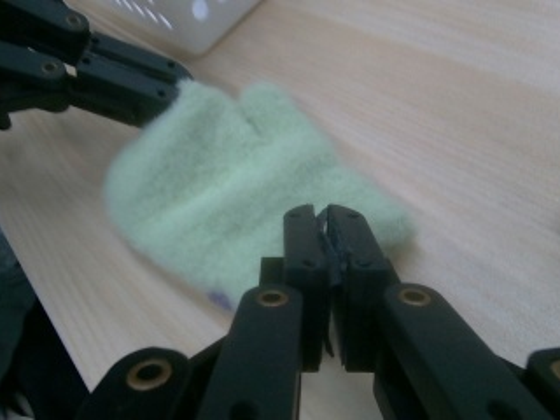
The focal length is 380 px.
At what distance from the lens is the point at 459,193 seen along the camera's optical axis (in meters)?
0.129

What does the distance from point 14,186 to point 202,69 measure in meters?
0.124

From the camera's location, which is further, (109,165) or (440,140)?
(109,165)

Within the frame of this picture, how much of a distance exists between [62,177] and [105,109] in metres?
0.081

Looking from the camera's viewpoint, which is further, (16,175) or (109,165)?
(16,175)

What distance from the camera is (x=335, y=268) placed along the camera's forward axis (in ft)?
0.273

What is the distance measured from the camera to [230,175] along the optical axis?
0.137 meters

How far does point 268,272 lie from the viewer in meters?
0.081

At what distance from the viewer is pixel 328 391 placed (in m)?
0.112

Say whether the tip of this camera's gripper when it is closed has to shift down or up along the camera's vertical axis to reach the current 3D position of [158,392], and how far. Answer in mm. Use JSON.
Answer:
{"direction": "down", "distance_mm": 18}

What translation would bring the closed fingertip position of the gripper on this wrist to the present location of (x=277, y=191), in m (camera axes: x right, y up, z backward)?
(-0.011, 0.013, -0.014)

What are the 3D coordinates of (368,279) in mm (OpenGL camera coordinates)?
(17, -13, -72)

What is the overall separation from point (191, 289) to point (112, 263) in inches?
1.72

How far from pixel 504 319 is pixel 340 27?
0.487ft

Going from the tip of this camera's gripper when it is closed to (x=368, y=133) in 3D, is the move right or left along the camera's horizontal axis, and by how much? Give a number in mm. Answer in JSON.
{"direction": "right", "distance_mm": 25}

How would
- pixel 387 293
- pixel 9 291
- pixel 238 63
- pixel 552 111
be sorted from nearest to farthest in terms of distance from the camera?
pixel 387 293
pixel 552 111
pixel 238 63
pixel 9 291

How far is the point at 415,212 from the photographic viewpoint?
13.0 cm

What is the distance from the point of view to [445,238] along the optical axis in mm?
123

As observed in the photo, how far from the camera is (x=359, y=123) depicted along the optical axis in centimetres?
15.5

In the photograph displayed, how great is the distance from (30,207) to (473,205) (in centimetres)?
20.9

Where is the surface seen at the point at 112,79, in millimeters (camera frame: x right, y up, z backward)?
(-56, 44, -128)

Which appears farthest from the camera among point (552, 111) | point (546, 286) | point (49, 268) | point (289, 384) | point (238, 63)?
point (238, 63)

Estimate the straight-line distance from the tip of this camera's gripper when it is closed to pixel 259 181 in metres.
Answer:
0.028

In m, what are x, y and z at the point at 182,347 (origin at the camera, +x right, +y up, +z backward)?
(-0.034, -0.049, -0.136)

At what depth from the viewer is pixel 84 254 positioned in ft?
0.567

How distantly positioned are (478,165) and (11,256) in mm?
1339

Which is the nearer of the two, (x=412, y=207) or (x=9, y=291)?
(x=412, y=207)
